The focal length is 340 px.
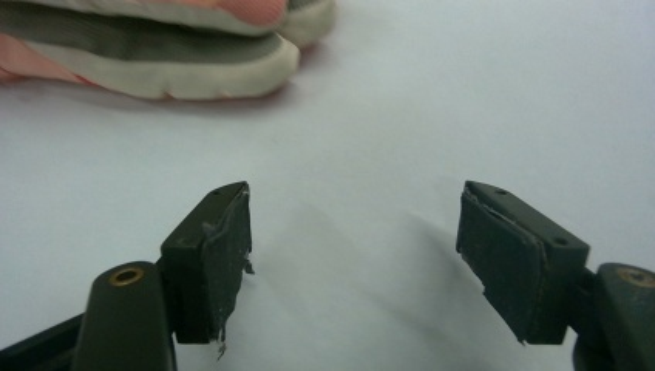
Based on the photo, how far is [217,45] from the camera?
16.0 cm

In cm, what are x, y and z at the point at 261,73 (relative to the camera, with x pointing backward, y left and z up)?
(-15.7, 3.0, 5.2)

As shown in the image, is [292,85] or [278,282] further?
[292,85]

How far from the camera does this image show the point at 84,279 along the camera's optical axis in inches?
4.27

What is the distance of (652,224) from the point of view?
139 millimetres

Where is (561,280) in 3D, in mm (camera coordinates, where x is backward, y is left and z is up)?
(-67, -47, -19)

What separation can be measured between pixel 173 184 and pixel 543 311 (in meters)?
0.130

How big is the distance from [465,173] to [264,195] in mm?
88

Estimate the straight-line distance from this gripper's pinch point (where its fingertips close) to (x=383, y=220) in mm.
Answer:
31

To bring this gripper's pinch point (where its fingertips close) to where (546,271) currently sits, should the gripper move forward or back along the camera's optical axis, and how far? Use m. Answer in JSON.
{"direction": "back", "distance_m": 0.046}

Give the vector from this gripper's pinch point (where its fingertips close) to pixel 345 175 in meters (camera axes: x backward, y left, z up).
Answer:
(-0.036, 0.001, 0.011)

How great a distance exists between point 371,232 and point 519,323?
2.67 inches

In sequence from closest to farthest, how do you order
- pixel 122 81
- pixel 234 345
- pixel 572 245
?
pixel 572 245
pixel 234 345
pixel 122 81

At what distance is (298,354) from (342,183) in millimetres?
69

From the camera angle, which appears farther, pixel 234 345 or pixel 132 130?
pixel 132 130

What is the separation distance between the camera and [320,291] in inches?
4.90

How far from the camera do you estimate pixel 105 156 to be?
0.506 ft

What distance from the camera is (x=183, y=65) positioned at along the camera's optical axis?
0.513 ft

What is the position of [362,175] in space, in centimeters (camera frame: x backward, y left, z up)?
(-14.8, -1.6, 0.4)

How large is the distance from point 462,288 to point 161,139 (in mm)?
146

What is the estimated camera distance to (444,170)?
0.490ft

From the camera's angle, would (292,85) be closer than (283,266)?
No

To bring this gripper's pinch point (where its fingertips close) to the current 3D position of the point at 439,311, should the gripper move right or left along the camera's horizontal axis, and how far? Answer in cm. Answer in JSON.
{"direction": "right", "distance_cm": 3.2}

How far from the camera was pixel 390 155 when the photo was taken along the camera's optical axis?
153 mm

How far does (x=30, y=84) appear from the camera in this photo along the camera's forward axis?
0.177m

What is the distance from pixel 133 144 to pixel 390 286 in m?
0.132

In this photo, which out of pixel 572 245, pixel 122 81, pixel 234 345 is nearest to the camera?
pixel 572 245
